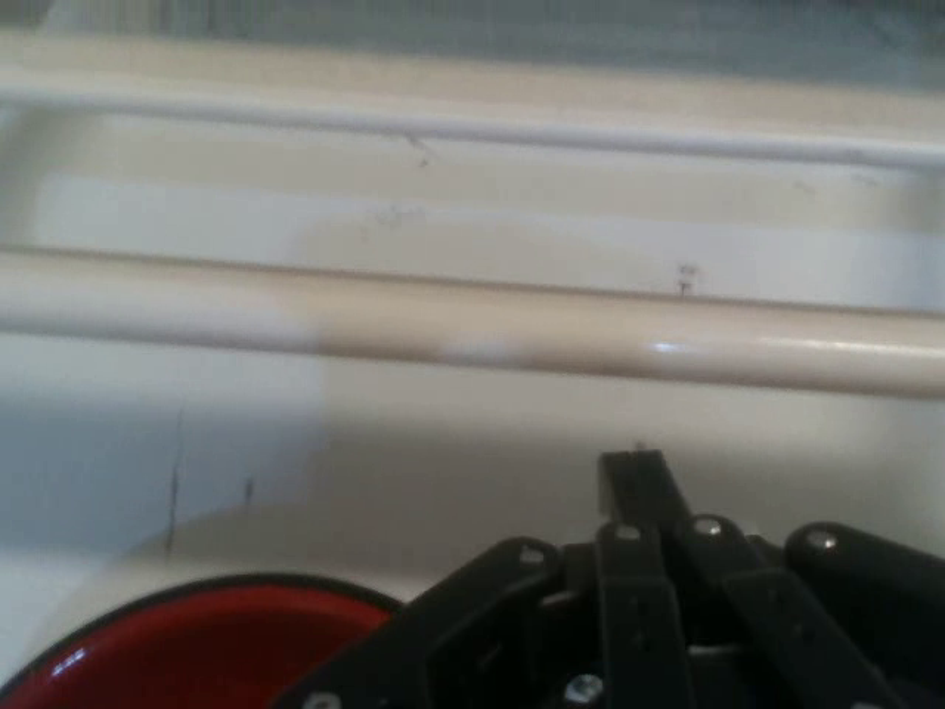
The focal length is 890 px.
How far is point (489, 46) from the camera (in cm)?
38.6
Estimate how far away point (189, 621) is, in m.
0.219
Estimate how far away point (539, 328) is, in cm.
17.2
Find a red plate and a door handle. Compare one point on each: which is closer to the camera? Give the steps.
Red plate: at (208, 650), depth ≈ 22.5 cm
Door handle: at (473, 316), depth ≈ 17.1 cm
Compare the depths: 17.1 < 22.5
Answer: door handle
